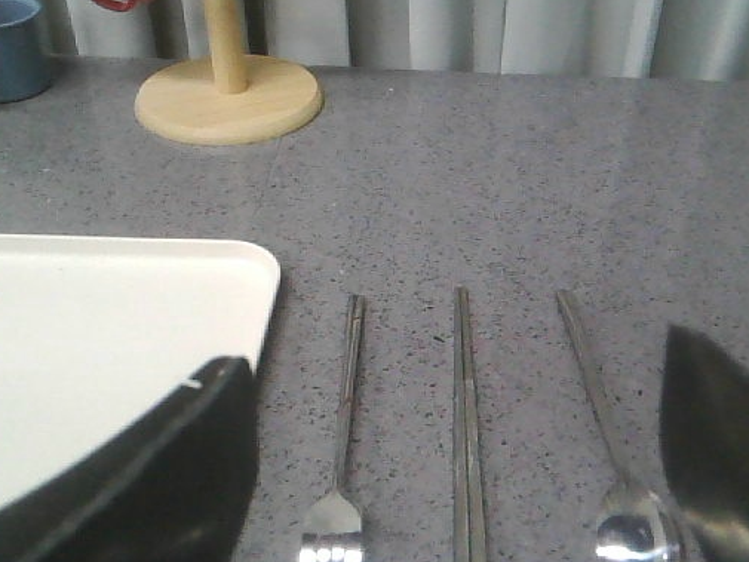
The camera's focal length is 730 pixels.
Where does the spoon located at [611, 451] sit, left or right, with respect to the gripper?
right

Where does the fork located at [341, 451] sit, left or right, with respect to the gripper?
left

How far is the chopsticks located at [466, 445] from my fingertips? Report lengths in centimeters. Leave out the unit.
24.2

Depth estimate for the spoon located at [611, 451], please. Report lengths in centimeters. Leave out the unit.
34.9

I need the approach-axis distance from the fingertips to the fork located at [341, 451]. Report lengths in centimeters. Leave out the unit.
17.9

